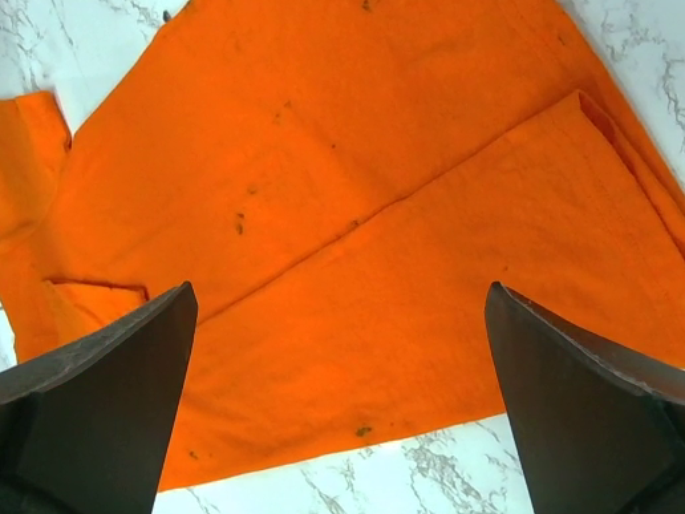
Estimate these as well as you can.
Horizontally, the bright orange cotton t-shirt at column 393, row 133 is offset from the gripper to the right.
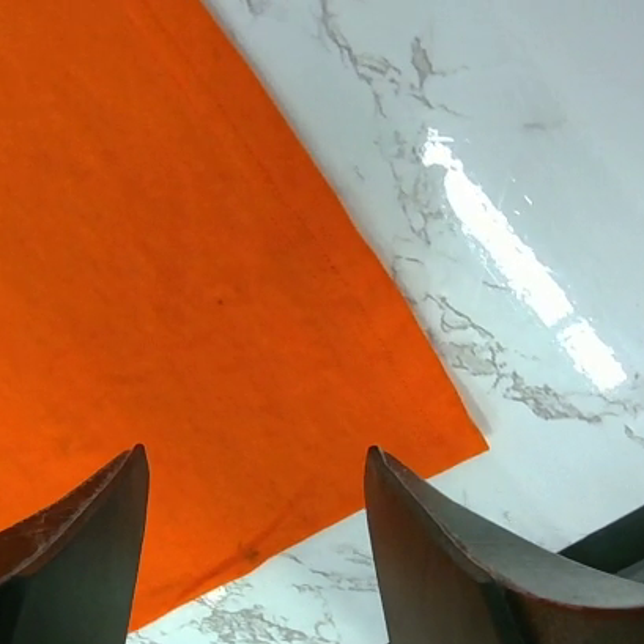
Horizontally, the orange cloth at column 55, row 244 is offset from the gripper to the left.
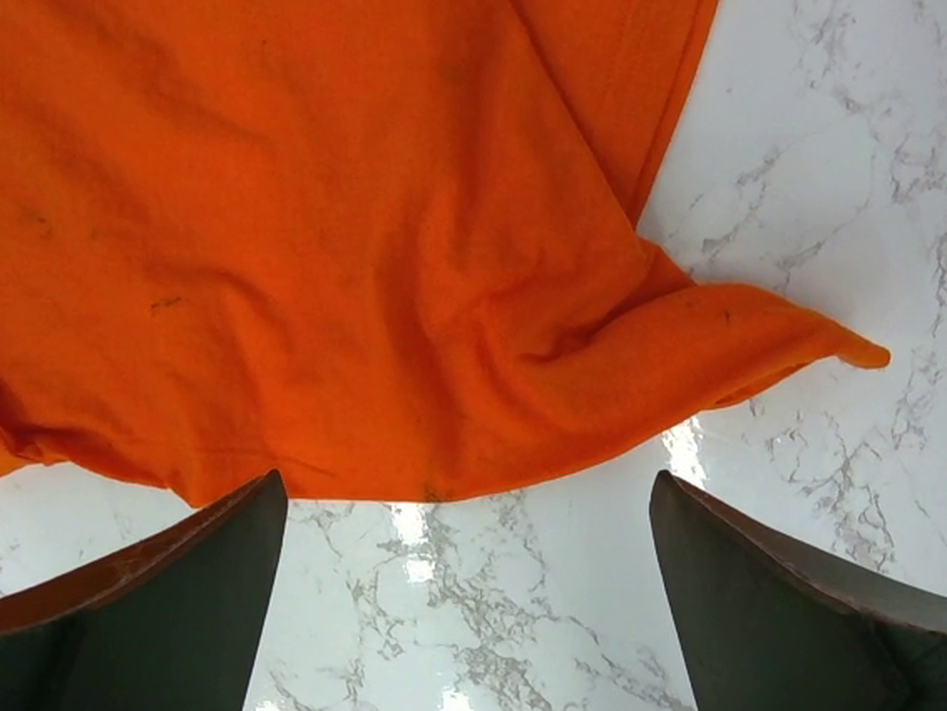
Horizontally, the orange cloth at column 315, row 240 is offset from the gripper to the left.
